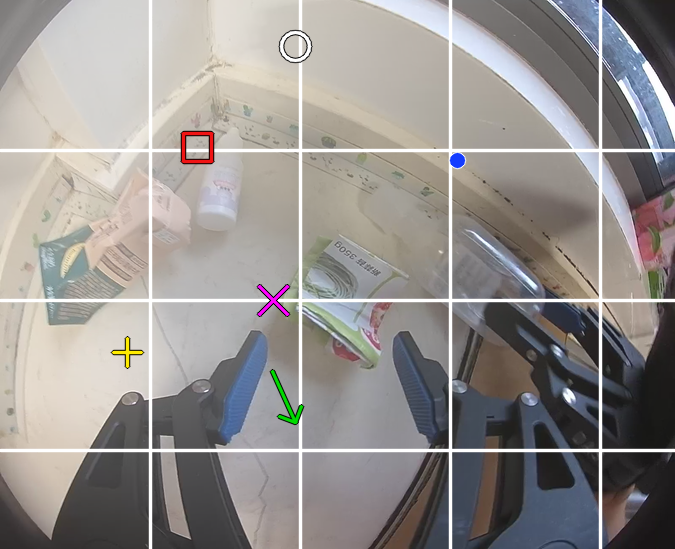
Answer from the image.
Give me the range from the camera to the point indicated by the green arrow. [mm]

144

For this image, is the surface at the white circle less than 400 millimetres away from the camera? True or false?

true

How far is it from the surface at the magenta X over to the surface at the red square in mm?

135

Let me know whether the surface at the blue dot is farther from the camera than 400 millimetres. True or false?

false

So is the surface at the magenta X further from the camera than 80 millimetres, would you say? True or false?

true

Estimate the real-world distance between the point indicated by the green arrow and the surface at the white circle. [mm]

278

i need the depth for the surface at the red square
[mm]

169

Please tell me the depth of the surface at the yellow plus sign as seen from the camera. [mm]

128

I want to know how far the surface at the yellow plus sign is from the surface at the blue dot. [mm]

295

